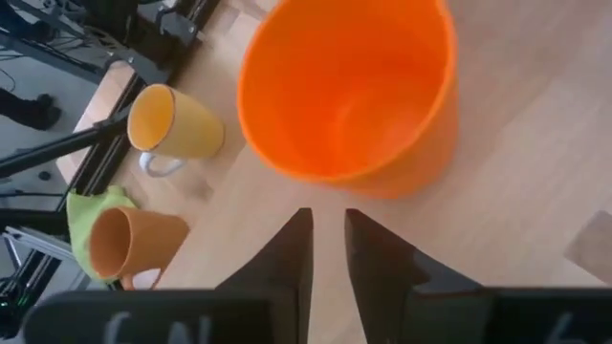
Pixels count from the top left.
Guess how far the surface at [191, 71] is from the lens. In centimetres, please. Digits only.
51.7

What's the distance from my viewpoint to the surface at [71, 15], in centimetres? Digits only.
41.1

Between the surface at [295, 23] and the surface at [71, 15], how far is it, in centimetres? Digits only.
42.9

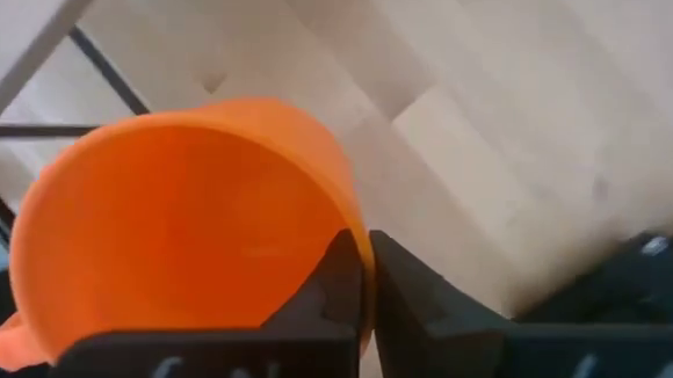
Guess how far the surface at [159, 215] is from the lens. In centimetres, please. Digits only.
13.7

What's the distance from my viewpoint to the surface at [364, 169], in centimetres? Digits only.
29.7

Between the surface at [121, 114] and the surface at [364, 169], how far is it, in centimetres? Digits only.
22.1

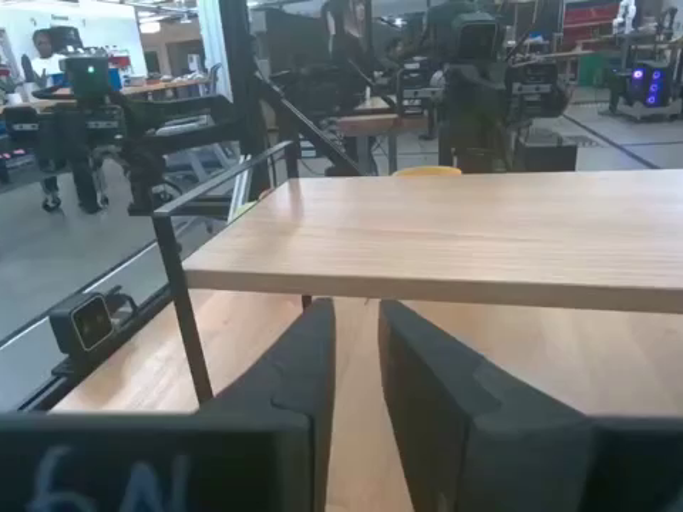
Guess how far the surface at [643, 80] is from the lens. In centimetres, please. Digits only.
428.1

What's the distance from my viewpoint to the surface at [19, 34], in centimetres? Digits only.
356.9

Between the surface at [19, 34] and the surface at [290, 251], how far is it, in centimetres? Digits only.
457.5

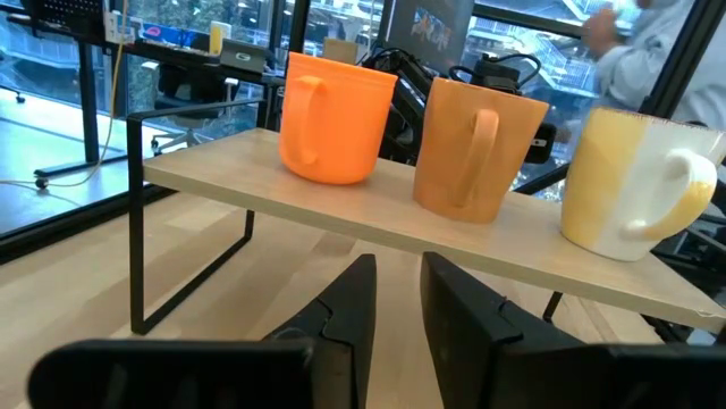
Guess how far the surface at [425, 234] is from the lens. In centimetres, please. Digits only.
24.3

What's the distance from my viewpoint to the surface at [151, 230], in centimetres? Digits only.
44.9

Between the surface at [357, 247] and the surface at [241, 34], how far is it, in centimetres? Digits only.
186.3

